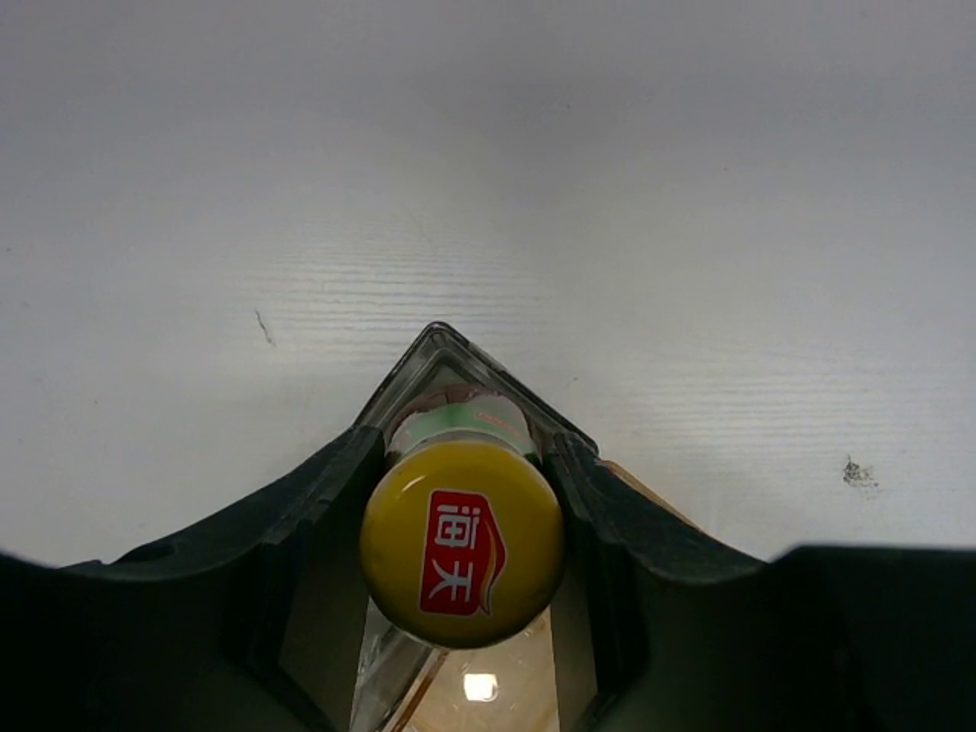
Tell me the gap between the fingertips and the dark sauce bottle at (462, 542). Close to 58 millimeters.
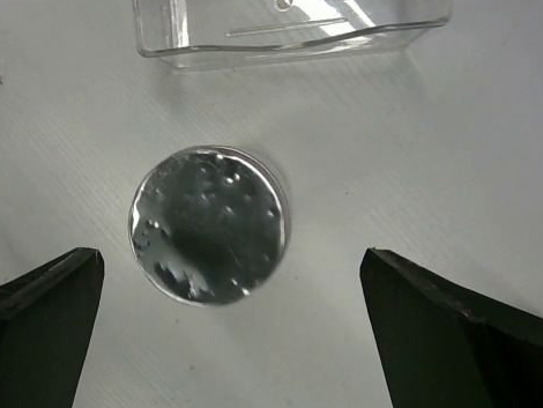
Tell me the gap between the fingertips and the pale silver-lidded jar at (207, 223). Close to 16 millimeters.
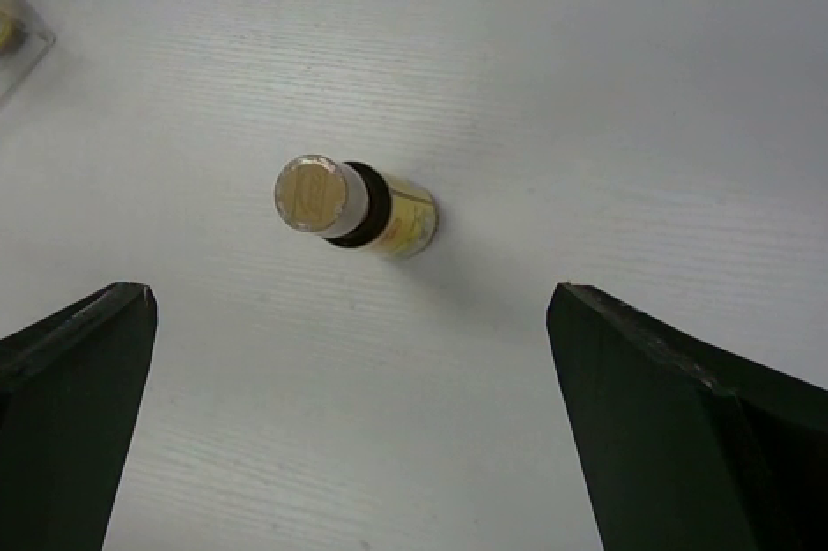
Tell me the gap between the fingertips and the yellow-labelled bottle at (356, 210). Close to 104 millimeters.
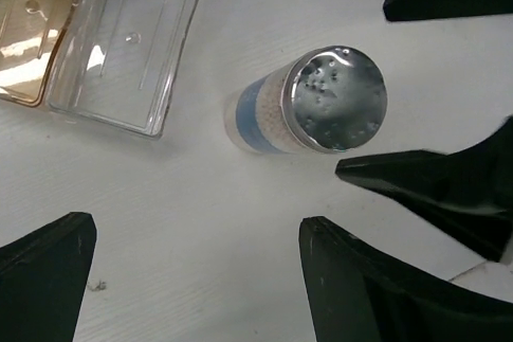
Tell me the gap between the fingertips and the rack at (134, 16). Close to 247 millimeters.
